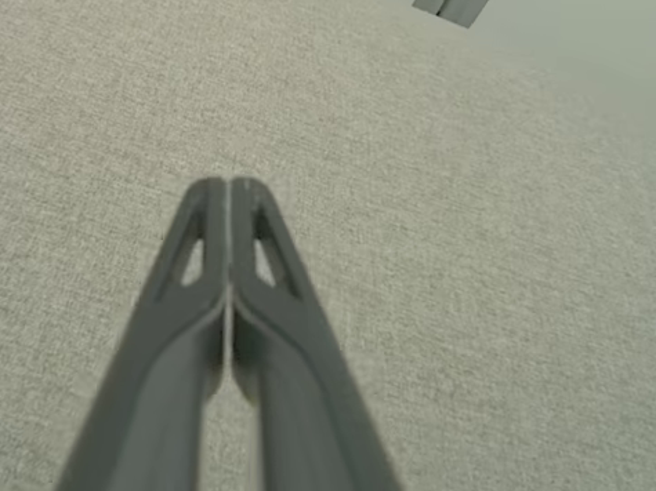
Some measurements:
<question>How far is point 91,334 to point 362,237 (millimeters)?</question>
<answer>113 mm</answer>
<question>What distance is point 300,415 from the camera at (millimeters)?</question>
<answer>70 mm</answer>
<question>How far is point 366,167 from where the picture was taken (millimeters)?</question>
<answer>295 mm</answer>
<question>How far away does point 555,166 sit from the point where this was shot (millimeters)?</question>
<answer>367 mm</answer>
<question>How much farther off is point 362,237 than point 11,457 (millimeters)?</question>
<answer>99 mm</answer>
